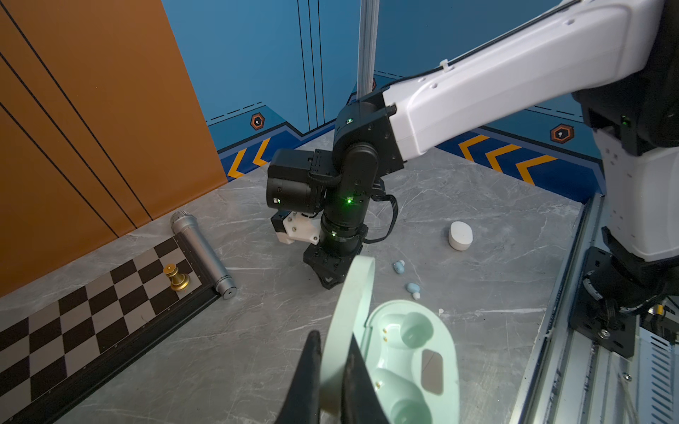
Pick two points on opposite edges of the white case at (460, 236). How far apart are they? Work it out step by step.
Real span ≈ 6.0 cm
Opposite edges: (460, 221), (460, 251)
Apparent span = 251 - 221 = 30 px
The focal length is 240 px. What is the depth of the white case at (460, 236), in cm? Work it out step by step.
Distance from the camera = focal length · real span / apparent span = 240 · 6.0 / 30 = 48.0 cm
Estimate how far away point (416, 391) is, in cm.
8.9
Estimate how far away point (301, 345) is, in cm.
36.4
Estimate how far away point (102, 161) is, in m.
0.474
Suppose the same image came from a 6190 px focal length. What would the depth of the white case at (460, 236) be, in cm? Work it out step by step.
Distance from the camera = focal length · real span / apparent span = 6190 · 6.0 / 30 = 1238.0 cm
